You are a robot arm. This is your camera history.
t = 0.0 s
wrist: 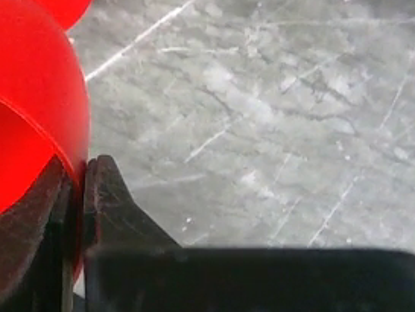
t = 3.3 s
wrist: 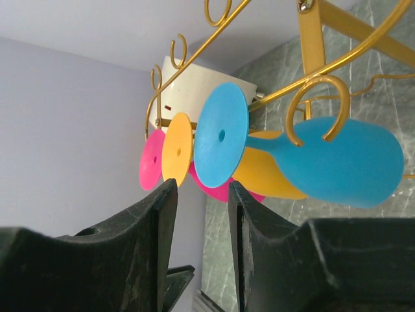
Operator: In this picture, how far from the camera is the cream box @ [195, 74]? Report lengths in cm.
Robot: 53.9
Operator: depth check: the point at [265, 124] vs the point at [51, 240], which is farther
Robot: point at [265, 124]
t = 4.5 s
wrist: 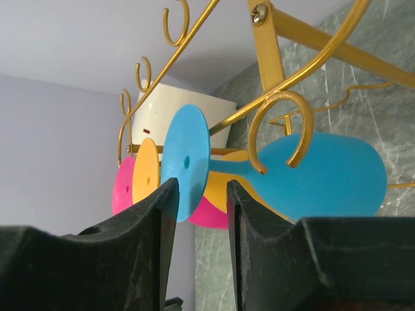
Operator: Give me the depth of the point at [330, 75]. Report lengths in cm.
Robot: 45.5
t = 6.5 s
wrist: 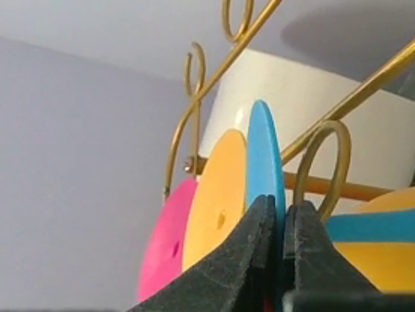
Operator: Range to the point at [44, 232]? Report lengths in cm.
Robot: 78.9
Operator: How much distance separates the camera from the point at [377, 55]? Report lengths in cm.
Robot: 72.6
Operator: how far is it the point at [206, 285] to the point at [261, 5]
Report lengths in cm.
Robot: 61.4
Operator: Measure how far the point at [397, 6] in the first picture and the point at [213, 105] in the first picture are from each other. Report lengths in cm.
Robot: 11.6
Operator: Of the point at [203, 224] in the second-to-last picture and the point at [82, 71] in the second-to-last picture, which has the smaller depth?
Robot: point at [203, 224] in the second-to-last picture
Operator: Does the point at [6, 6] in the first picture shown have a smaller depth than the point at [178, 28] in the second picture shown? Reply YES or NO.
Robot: YES
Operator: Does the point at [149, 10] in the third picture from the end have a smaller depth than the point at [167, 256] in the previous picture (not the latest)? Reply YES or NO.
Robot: NO
